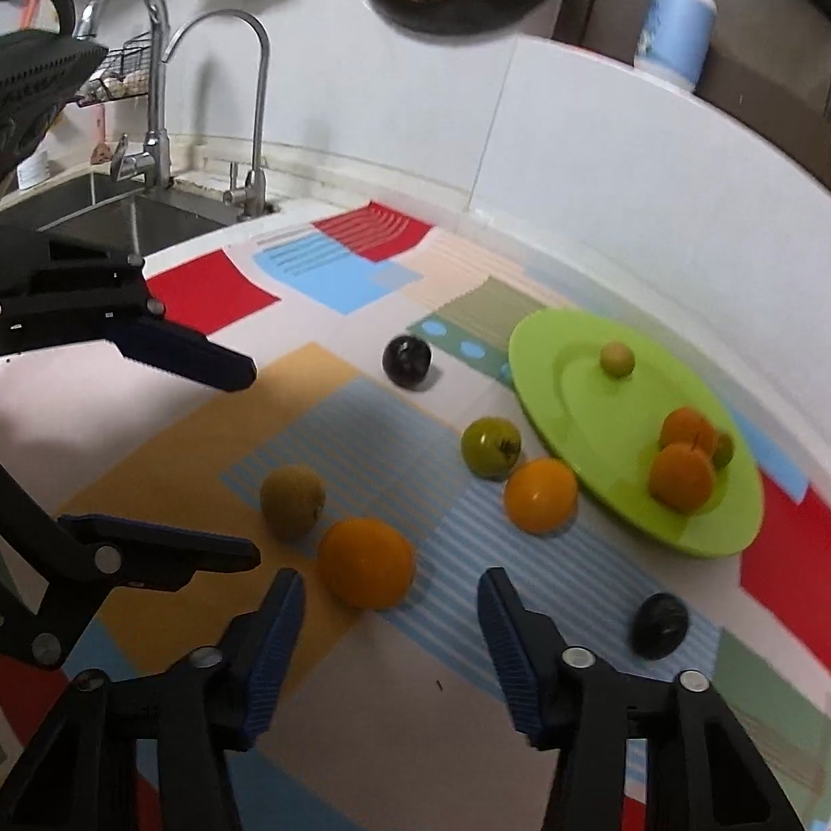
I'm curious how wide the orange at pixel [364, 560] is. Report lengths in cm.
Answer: 3.4 centimetres.
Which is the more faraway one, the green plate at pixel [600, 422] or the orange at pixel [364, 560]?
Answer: The green plate.
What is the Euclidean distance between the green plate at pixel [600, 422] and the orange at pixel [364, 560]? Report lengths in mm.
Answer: 185 millimetres.
